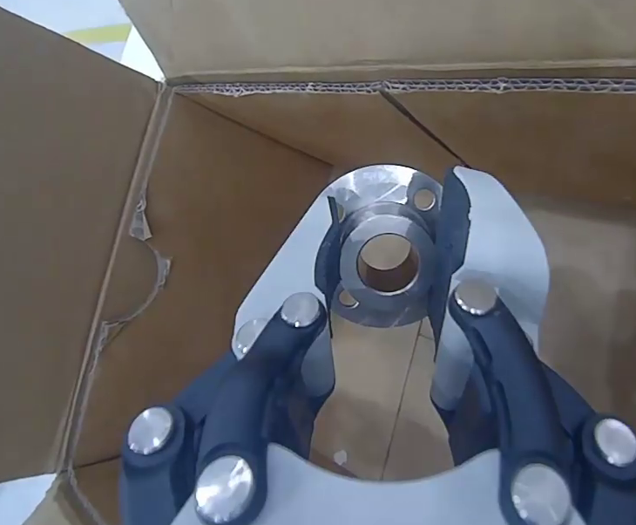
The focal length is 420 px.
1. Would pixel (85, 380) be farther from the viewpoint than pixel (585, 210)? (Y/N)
Y
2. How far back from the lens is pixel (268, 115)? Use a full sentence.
Pixel (268, 115) is at a depth of 24.0 cm.
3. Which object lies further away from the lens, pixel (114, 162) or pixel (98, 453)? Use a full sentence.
Between pixel (114, 162) and pixel (98, 453), the greater distance from the camera belongs to pixel (98, 453).
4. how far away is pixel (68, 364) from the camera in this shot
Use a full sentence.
The estimated depth of pixel (68, 364) from the camera is 25.2 cm.
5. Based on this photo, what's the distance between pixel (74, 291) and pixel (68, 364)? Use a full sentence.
distance from pixel (74, 291) to pixel (68, 364) is roughly 4.0 cm
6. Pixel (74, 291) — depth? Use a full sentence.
The distance between the lens and pixel (74, 291) is 24.5 cm.
